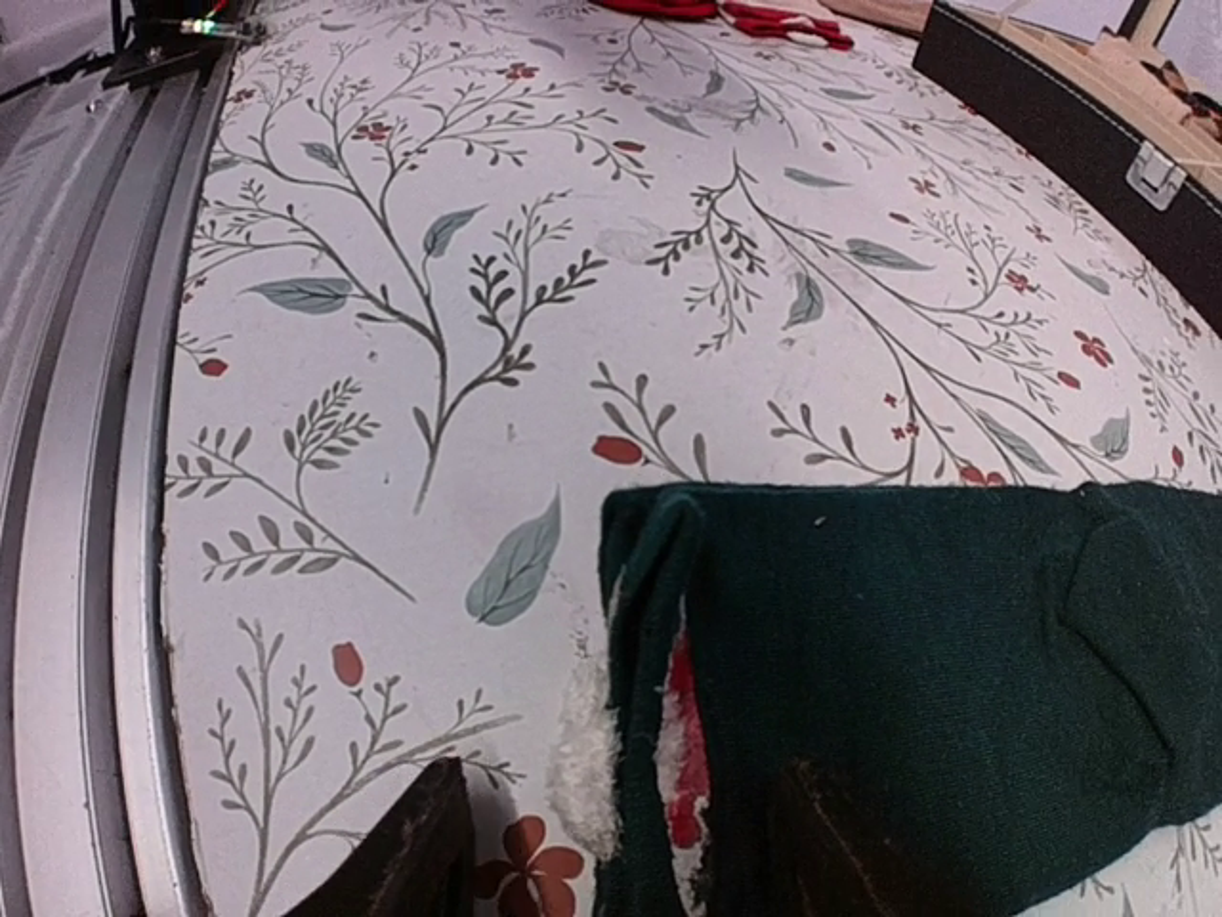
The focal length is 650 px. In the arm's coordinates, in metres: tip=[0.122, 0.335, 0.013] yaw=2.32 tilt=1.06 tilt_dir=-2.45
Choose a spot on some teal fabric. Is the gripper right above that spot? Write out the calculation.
Teal fabric: at (995, 658)
Where the gripper would land: (623, 787)
Error right in the picture ≈ 0.069 m
Error up in the picture ≈ 0.015 m
Picture right, in the arm's axes = (cos(yaw), sin(yaw)) = (cos(2.32), sin(2.32)) = (-0.681, 0.732)
Picture up, in the arm's axes = (-sin(yaw), cos(yaw)) = (-0.732, -0.681)
Move = error right × picture right + error up × picture up = 0.069 × (-0.681, 0.732) + 0.015 × (-0.732, -0.681) = (-0.058, 0.040) m
Target = tip + move = (0.122, 0.335) + (-0.058, 0.040) = (0.064, 0.375) m
Distance to move = √((-0.058)² + 0.040²) = 0.070 m
Lined up (within 0.02 m)? 0.070 ≥ 0.02, so no
